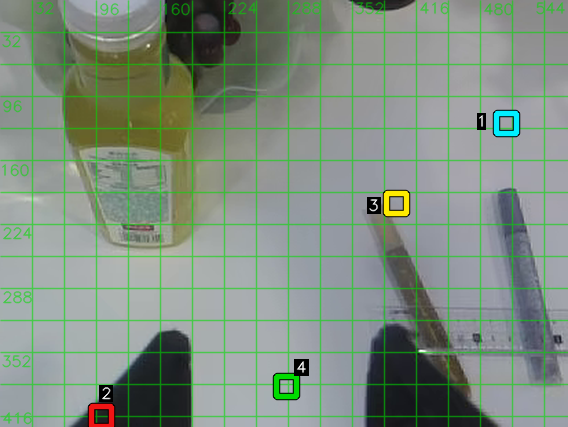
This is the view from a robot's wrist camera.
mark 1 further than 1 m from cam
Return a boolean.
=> false
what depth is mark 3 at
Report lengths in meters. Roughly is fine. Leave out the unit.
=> 0.46
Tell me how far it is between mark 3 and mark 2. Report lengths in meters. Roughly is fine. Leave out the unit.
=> 0.39
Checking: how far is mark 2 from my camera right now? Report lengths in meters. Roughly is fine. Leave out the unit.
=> 0.09
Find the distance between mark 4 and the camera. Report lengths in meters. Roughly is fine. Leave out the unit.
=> 0.40
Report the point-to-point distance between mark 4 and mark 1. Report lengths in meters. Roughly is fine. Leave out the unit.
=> 0.25
